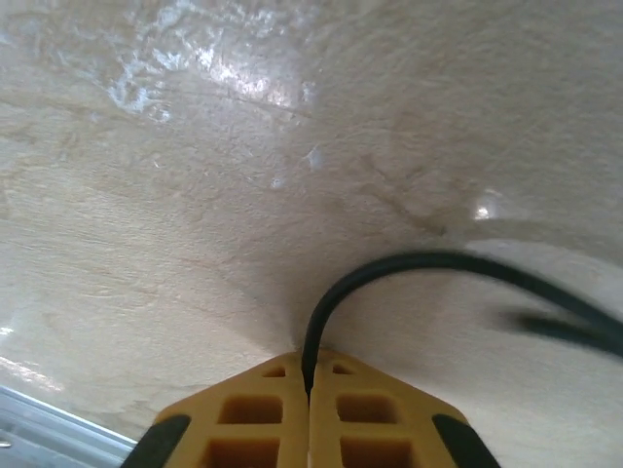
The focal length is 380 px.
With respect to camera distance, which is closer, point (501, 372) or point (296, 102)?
point (296, 102)

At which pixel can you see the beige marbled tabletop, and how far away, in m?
[196, 195], 0.068 m

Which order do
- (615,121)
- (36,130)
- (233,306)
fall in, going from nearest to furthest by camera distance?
(615,121) → (36,130) → (233,306)

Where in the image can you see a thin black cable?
(409,266)

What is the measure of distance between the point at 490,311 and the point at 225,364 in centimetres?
7.1

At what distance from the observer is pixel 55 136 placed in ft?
0.219

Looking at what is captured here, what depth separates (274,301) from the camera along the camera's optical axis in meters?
0.082

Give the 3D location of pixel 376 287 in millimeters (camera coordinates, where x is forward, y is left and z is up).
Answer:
(72, -13, -10)

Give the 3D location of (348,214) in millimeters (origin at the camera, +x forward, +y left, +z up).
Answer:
(62, -6, 3)

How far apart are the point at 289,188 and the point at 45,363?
0.135 m

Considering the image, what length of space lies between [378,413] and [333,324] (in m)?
0.019

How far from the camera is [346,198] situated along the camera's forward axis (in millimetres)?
60

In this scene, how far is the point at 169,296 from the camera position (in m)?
0.091

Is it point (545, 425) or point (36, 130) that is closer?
point (36, 130)

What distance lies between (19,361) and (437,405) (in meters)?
0.156

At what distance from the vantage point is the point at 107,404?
15.3 centimetres

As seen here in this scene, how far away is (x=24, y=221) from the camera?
0.086 m

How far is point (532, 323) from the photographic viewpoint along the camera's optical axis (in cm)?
6.8

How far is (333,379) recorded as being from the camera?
0.250 feet
